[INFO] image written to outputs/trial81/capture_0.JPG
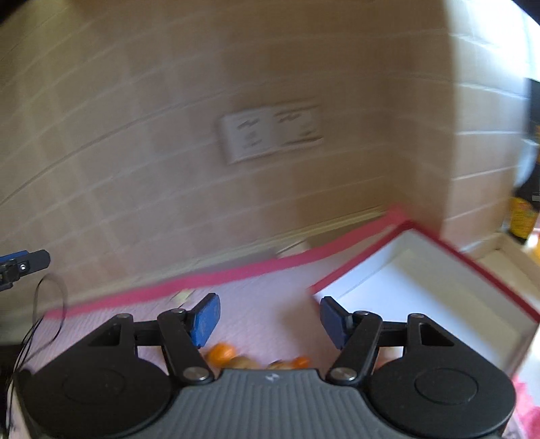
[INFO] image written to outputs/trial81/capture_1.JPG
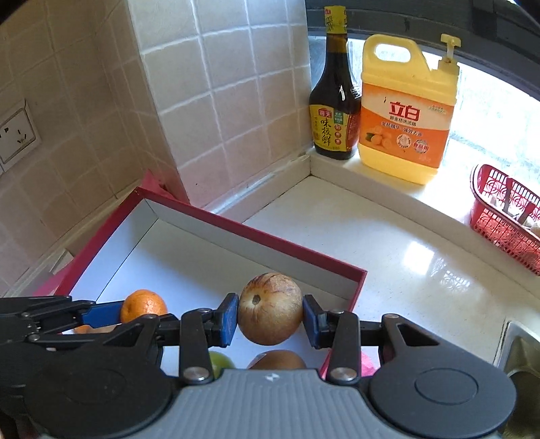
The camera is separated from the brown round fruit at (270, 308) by 11.6 centimetres.
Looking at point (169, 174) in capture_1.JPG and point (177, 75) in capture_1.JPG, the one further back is point (169, 174) in capture_1.JPG.
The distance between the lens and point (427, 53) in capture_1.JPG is 22.9 centimetres.
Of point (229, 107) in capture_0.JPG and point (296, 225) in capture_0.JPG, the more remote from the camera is point (296, 225) in capture_0.JPG.
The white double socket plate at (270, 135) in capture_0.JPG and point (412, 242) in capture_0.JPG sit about 32.1 centimetres from each other.
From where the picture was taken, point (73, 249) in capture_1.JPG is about 36.9 centimetres away.
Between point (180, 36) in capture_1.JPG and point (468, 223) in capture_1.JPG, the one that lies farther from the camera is point (468, 223) in capture_1.JPG.
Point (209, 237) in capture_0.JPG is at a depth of 50.8 centimetres.
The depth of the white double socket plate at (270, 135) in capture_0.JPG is 41.7 centimetres.
